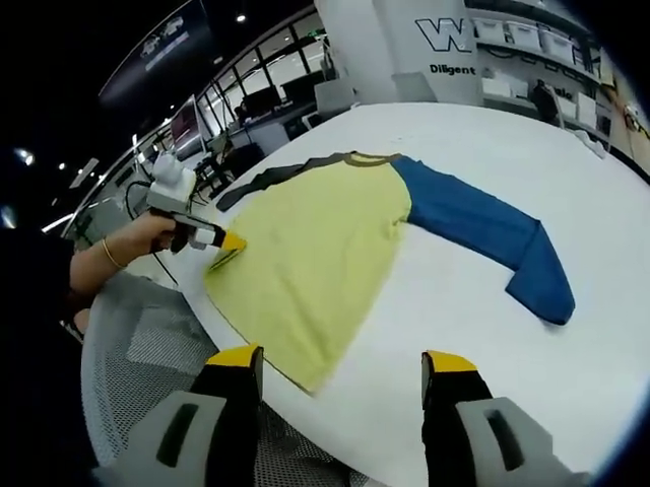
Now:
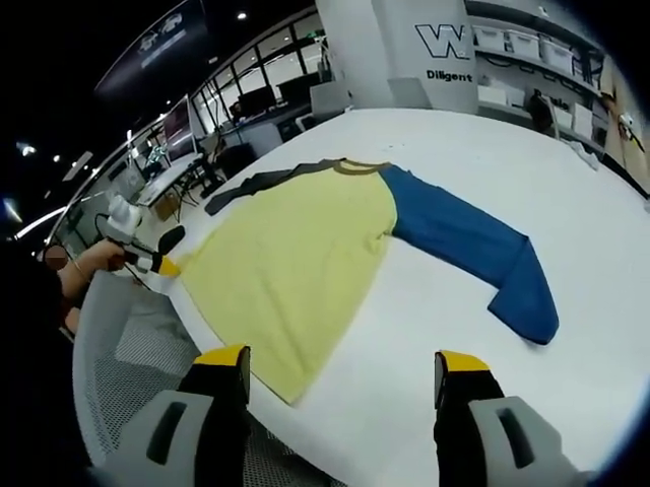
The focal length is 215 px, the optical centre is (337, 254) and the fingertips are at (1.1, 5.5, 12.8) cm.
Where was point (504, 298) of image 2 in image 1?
[520, 280]
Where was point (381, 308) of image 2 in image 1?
[399, 295]
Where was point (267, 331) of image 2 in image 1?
[286, 323]
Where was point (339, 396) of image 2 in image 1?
[360, 384]
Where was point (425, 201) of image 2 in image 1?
[437, 189]
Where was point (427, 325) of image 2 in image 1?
[445, 308]
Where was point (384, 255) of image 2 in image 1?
[401, 241]
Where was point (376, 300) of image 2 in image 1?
[394, 287]
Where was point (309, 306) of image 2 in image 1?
[328, 296]
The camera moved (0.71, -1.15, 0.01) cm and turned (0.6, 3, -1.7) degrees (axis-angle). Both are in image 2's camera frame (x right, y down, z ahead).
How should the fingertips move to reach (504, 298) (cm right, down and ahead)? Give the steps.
Same point in image 1: (520, 280)
Lens distortion: too large to triangulate
Depth by eye ≈ 17.6 cm
Right of the camera ≈ 17.9 cm
Down from the camera ≈ 4.7 cm
Offset = (right, down, depth) − fingertips = (17.9, 4.7, 17.6) − (1.1, 5.5, 12.8) = (16.8, -0.8, 4.8) cm
Between the fingers? no
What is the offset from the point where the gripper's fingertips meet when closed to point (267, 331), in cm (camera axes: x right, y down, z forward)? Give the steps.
Same point in image 1: (286, 323)
Lens distortion: small
Without the rotation = (286, 323) rotated by (-0.6, -3, 1.7) degrees = (272, 325)
Shift in y = 325 − 331 = -6 px, too small to triangulate
Depth by eye ≈ 22.5 cm
Right of the camera ≈ -8.0 cm
Down from the camera ≈ 8.8 cm
Offset = (right, down, depth) − fingertips = (-8.0, 8.8, 22.5) − (1.1, 5.5, 12.8) = (-9.1, 3.3, 9.7) cm
Between the fingers? no
